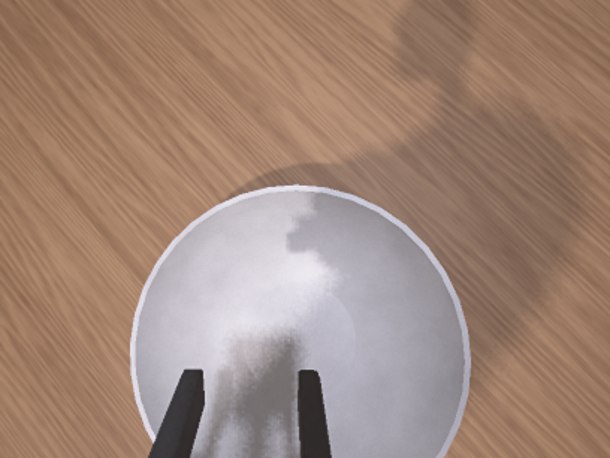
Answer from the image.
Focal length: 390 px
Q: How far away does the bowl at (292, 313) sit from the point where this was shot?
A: ~25.5 cm
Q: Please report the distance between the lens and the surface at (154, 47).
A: ~29.4 cm
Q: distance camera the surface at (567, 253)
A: ~25.6 cm
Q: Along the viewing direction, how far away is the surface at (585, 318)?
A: ~25.0 cm
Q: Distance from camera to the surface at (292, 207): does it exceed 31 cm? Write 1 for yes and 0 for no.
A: 0
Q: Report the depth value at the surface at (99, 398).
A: ~25.7 cm
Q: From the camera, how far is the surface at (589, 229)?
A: ~25.8 cm
